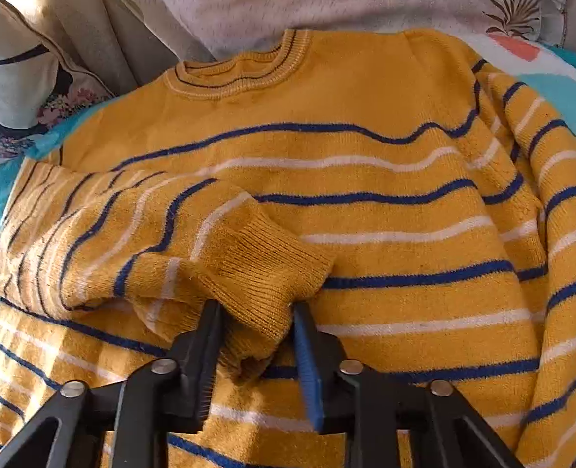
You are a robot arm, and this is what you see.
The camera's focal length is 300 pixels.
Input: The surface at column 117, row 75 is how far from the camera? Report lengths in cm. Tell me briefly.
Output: Approximately 33.0 cm.
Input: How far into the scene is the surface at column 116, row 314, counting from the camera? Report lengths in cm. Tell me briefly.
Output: Depth: 14.7 cm.
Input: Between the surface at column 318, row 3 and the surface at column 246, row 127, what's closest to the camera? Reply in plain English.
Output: The surface at column 246, row 127, by the look of it.
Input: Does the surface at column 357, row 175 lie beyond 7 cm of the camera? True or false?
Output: True
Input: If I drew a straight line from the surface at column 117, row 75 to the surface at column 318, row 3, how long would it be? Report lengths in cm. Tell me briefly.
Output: Best guess: 29.3 cm.
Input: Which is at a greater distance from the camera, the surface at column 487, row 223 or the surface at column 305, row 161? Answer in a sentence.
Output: The surface at column 305, row 161 is further away.
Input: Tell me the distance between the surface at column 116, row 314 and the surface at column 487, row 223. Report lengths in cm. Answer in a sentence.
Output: I'd say 19.5 cm.
